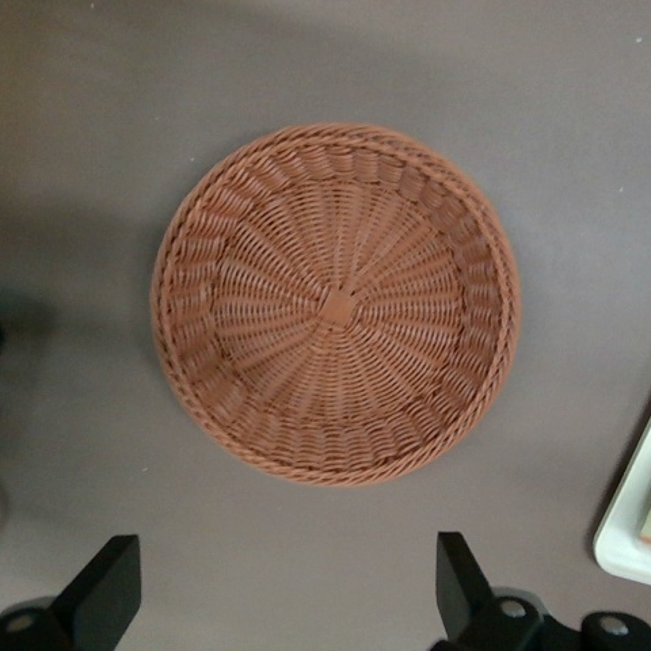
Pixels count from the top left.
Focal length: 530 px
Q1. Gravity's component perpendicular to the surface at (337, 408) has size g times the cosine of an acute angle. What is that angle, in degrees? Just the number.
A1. 3

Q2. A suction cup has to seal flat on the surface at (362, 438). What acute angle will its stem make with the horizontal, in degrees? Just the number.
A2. 37

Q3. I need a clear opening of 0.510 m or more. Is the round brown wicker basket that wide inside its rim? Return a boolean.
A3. false

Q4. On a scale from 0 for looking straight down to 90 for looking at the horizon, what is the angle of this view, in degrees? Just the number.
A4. 12

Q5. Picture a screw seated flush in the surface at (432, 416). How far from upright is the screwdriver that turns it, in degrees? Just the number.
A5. 56

